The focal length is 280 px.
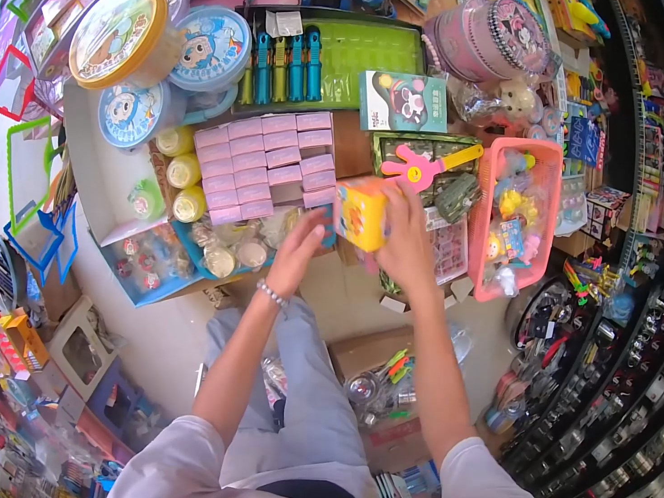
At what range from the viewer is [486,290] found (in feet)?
2.227

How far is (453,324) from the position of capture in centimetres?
137.2

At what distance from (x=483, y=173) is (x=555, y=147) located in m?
0.259

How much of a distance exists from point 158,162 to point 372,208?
0.435m

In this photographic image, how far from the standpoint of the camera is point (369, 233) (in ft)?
1.395

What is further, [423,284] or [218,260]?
[218,260]

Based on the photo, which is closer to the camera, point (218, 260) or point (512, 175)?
point (512, 175)

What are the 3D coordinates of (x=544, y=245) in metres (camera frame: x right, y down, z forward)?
(0.676, -0.008, 0.696)

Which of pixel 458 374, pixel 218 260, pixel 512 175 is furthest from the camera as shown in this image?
pixel 218 260

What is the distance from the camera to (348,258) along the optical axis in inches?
35.34

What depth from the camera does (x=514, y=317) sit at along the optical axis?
153.9 centimetres

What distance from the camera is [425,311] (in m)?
0.388

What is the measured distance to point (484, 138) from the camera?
614mm

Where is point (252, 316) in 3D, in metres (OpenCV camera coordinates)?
(-0.118, 0.099, 0.391)

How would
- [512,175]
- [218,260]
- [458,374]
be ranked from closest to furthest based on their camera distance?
[458,374], [512,175], [218,260]

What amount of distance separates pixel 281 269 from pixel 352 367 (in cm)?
94.8

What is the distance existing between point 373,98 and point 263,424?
742 millimetres

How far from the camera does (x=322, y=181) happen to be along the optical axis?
539mm

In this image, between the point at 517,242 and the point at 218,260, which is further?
the point at 218,260

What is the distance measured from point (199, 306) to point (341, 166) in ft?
2.713

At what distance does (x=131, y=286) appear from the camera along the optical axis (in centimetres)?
72.5

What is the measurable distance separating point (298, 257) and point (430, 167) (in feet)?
1.136

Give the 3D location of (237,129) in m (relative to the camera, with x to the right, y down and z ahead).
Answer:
(-0.177, -0.223, 0.465)
